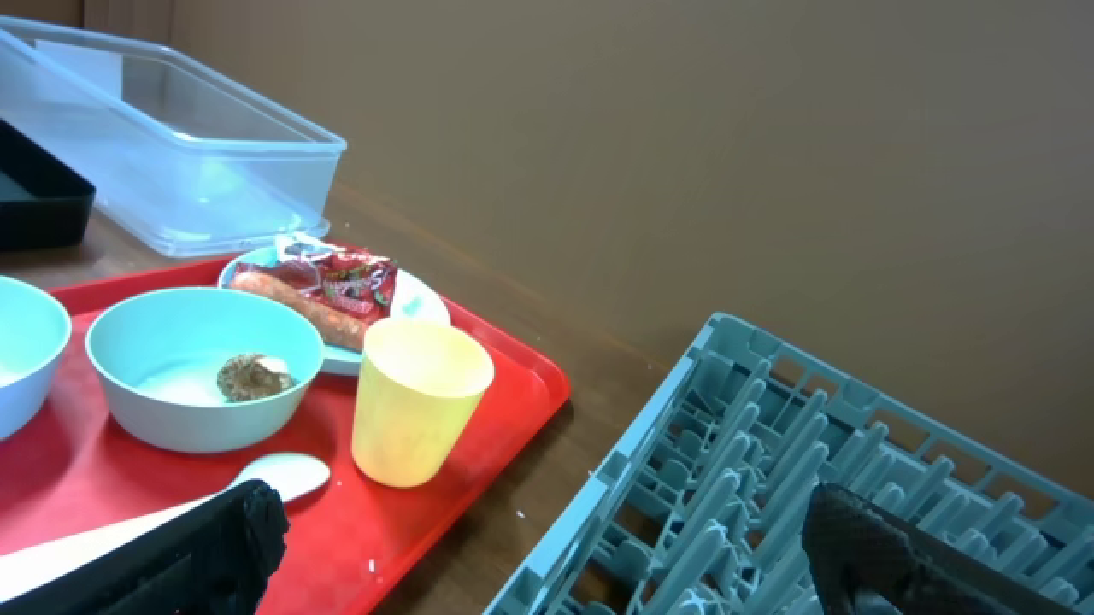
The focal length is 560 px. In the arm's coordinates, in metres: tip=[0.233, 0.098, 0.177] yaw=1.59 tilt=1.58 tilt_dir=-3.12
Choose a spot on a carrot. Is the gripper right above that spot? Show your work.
Carrot: pixel (339, 327)
Spot straight below the gripper: below the image
Offset right in the image ≈ -0.102 m
Offset up in the image ≈ 0.301 m
Image right, in the arm's axes = (cos(yaw), sin(yaw)) = (cos(1.59), sin(1.59)) = (-0.019, 1.000)
Image up, in the arm's axes = (-sin(yaw), cos(yaw)) = (-1.000, -0.019)
Move = offset right · image right + offset up · image up = -0.102 · (-0.019, 1.000) + 0.301 · (-1.000, -0.019) = (-0.299, -0.108) m
Target = tip + move = (0.233, 0.098) + (-0.299, -0.108) = (-0.066, -0.010) m
Length of the move = √((-0.299)² + (-0.108)²) = 0.318 m
Lined up (within 0.02 m)? 0.318 ≥ 0.02, so no
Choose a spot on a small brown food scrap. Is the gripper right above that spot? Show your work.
Small brown food scrap: pixel (252, 376)
Spot straight below the gripper: below the image
Offset right in the image ≈ -0.125 m
Offset up in the image ≈ 0.210 m
Image right, in the arm's axes = (cos(yaw), sin(yaw)) = (cos(1.59), sin(1.59)) = (-0.019, 1.000)
Image up, in the arm's axes = (-sin(yaw), cos(yaw)) = (-1.000, -0.019)
Move = offset right · image right + offset up · image up = -0.125 · (-0.019, 1.000) + 0.210 · (-1.000, -0.019) = (-0.208, -0.129) m
Target = tip + move = (0.233, 0.098) + (-0.208, -0.129) = (0.025, -0.031) m
Length of the move = √((-0.208)² + (-0.129)²) = 0.245 m
Lined up (within 0.02 m)? 0.245 ≥ 0.02, so no
